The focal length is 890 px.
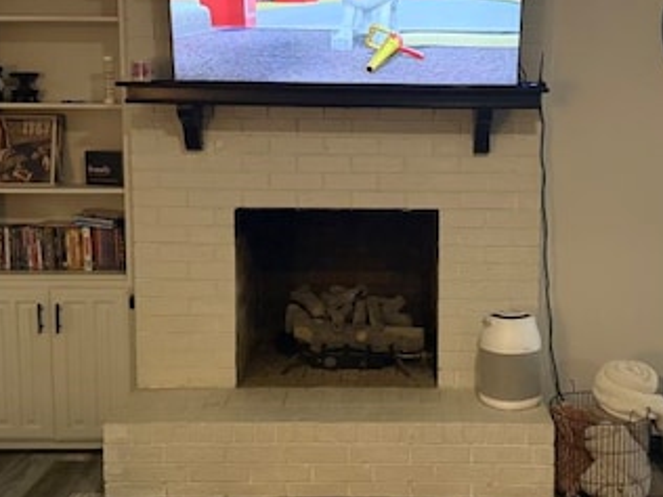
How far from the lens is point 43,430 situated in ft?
12.7

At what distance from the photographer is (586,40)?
3.50m

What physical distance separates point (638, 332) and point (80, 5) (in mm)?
2767

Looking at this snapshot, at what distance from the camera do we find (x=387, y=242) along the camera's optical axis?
412 centimetres

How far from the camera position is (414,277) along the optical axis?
13.6 feet

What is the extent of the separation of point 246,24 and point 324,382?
149cm

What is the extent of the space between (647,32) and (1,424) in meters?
3.13

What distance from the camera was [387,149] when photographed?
3554mm

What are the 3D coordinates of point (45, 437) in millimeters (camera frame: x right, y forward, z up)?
(-1201, 3880, -795)

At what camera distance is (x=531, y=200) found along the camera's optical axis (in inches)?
139

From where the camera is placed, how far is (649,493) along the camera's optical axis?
10.9 ft

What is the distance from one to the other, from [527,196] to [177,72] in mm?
1456

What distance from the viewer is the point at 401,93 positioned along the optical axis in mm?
3299

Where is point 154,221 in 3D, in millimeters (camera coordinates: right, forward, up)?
(-712, 3660, 112)

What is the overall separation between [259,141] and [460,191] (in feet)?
2.74

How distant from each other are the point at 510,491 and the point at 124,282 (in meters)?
1.77

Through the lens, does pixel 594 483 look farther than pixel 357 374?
No

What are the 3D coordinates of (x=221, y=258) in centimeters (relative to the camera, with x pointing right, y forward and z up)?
(-44, 367, -4)

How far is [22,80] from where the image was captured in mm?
3880

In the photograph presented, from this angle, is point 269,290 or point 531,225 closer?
point 531,225
